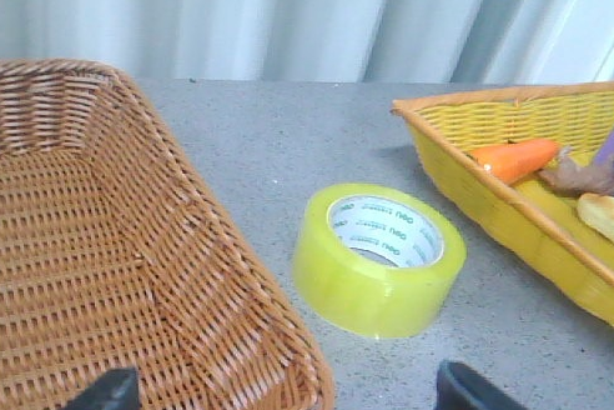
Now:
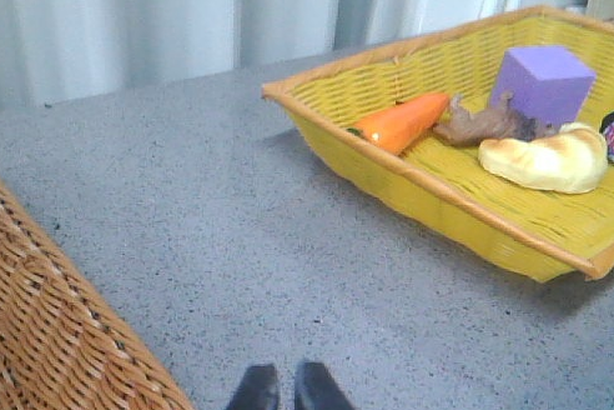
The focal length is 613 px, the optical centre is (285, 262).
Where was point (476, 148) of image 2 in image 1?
[575, 199]
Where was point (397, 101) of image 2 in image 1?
[509, 140]
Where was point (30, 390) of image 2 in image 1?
[169, 311]
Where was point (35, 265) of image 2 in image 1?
[195, 209]
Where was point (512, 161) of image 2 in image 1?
[609, 218]
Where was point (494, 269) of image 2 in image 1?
[576, 310]
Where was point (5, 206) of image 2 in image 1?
[174, 156]
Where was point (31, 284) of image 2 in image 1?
[188, 223]
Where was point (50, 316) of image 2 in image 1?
[200, 253]
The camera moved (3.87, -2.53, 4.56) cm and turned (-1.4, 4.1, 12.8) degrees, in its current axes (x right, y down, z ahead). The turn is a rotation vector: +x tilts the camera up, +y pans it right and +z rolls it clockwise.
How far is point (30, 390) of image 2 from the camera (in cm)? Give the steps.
In image 1: (169, 311)
Lens distortion: small
Corrected for the turn = (169, 311) rotated by (1.4, -4.1, -12.8) degrees = (136, 326)
Shift in x = 136 - 30 = 106 px
Pixels from centre = 136 - 285 = -149 px
Depth = (focal length · move right - pixels from centre · move ahead) / shift = (613 · 3.87 - (-149) · 4.56) / 106 = (2372.31 - (-679.44)) / 106 = 3051.75 / 106 = 28.8 cm
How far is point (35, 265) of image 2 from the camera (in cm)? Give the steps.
In image 1: (195, 209)
Lens distortion: small
Corrected for the turn = (195, 209) rotated by (1.4, -4.1, -12.8) degrees = (138, 220)
Shift in x = 138 - 35 = 103 px
Pixels from centre = 138 - 285 = -147 px
Depth = (focal length · move right - pixels from centre · move ahead) / shift = (613 · 3.87 - (-147) · 4.56) / 103 = (2372.31 - (-670.32)) / 103 = 3042.63 / 103 = 29.5 cm
